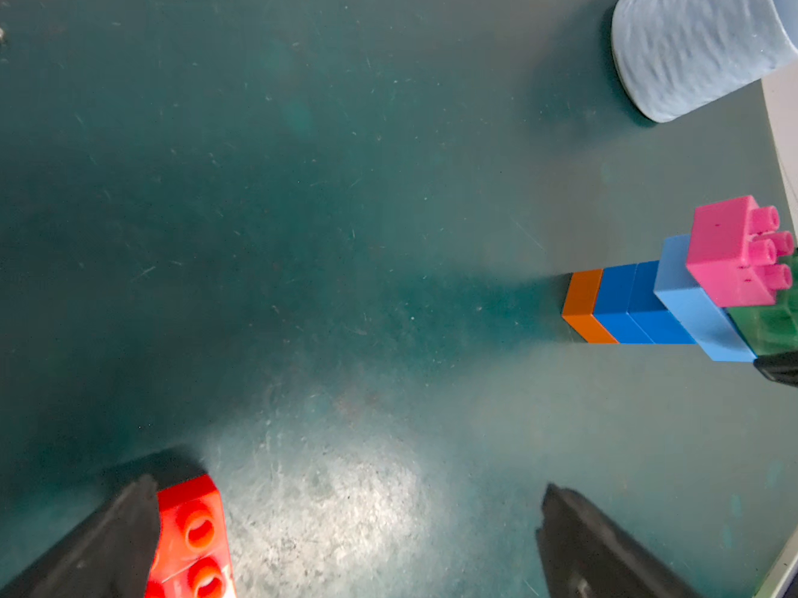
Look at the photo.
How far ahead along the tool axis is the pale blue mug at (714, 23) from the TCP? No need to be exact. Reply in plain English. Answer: 235 mm ahead.
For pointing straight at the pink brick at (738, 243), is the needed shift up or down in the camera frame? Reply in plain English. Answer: Up, in its own frame.
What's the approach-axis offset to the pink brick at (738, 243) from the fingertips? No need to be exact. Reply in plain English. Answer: Looks like 87 mm.
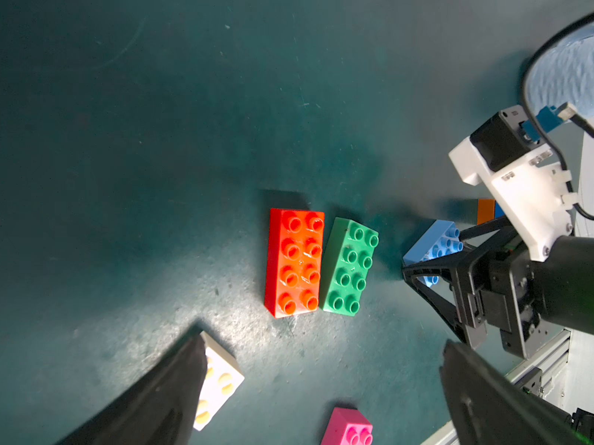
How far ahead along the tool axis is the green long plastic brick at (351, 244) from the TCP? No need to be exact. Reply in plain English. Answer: 91 mm ahead.
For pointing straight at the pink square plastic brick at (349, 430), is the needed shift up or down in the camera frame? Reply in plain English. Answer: Down, in its own frame.
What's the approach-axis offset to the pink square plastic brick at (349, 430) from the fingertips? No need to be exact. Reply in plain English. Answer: Looks like 40 mm.
